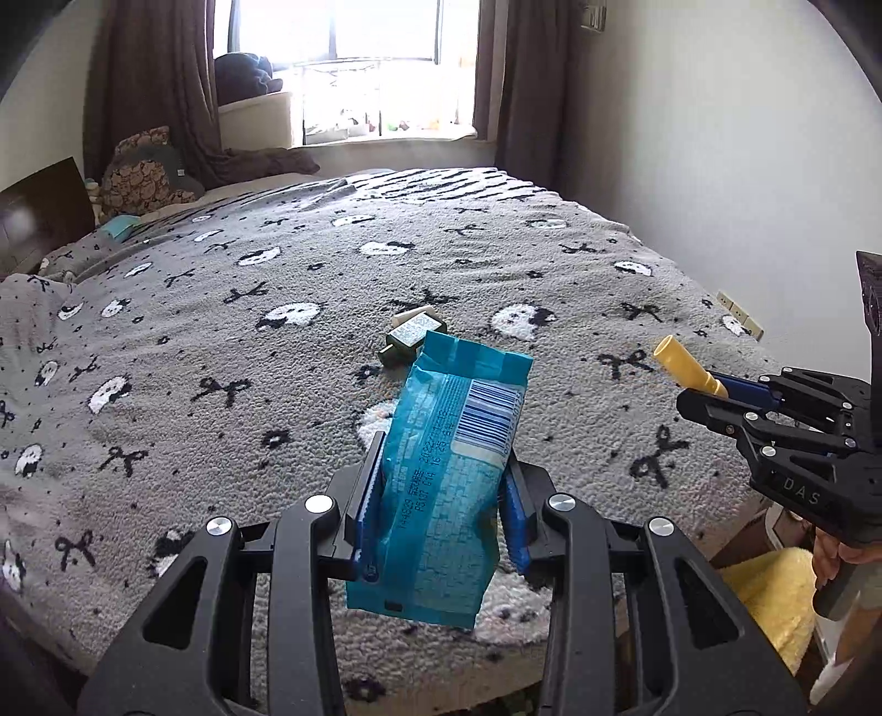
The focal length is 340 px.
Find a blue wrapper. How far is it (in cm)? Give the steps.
Position in the image: (455, 423)
Opposite edges: (382, 466), (497, 498)
Size in the image = √((497 − 382)² + (498 − 466)²) = 119 px
Physical size ≈ 3.3 cm
Depth = focal length × physical size / size in the image = 340 × 3.3 / 119 = 9.4 cm
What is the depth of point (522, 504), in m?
0.075
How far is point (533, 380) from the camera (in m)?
0.354
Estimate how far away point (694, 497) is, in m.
0.232
